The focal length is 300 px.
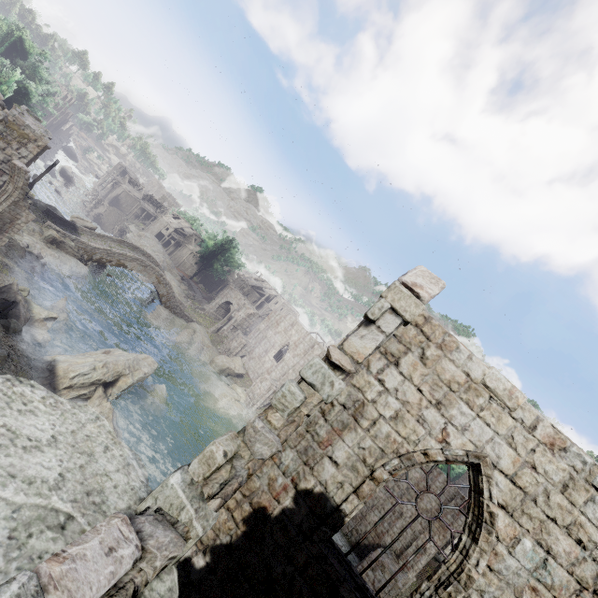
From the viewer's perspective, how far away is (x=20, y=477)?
7.00 feet

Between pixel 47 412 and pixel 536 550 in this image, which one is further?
pixel 536 550

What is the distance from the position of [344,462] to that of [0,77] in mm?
50530

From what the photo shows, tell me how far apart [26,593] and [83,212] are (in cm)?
6623

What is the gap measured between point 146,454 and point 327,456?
1710 cm

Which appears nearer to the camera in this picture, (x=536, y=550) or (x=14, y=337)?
(x=536, y=550)

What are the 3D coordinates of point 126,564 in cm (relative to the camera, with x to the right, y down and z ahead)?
(-106, 164, 184)

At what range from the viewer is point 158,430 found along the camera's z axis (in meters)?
20.8

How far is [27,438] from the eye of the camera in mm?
2381

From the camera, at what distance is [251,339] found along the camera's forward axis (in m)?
42.6

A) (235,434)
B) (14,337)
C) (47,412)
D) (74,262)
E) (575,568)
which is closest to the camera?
(47,412)

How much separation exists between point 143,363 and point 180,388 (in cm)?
969

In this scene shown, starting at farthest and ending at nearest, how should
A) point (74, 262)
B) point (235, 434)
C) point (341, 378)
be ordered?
point (74, 262), point (341, 378), point (235, 434)

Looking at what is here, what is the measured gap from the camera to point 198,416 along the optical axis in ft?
85.9

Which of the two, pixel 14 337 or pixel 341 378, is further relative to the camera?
pixel 14 337

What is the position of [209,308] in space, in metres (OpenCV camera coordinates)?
(-14.57, 1.60, 48.81)

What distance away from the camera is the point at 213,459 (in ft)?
9.35

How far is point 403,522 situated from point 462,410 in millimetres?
25296

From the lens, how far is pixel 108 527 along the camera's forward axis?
75.2 inches

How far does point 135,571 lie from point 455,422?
202 inches

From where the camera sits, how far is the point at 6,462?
2.14 metres

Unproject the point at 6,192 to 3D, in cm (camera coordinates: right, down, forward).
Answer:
(-1561, -565, 1594)

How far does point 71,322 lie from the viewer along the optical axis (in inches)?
842
